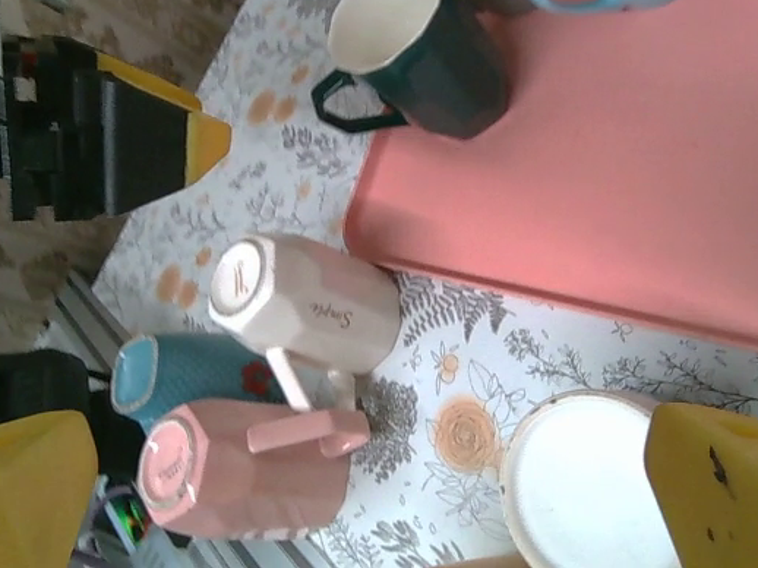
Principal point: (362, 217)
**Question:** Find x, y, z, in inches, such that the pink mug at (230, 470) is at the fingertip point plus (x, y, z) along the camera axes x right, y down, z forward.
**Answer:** [-2.9, 4.0, 8.4]

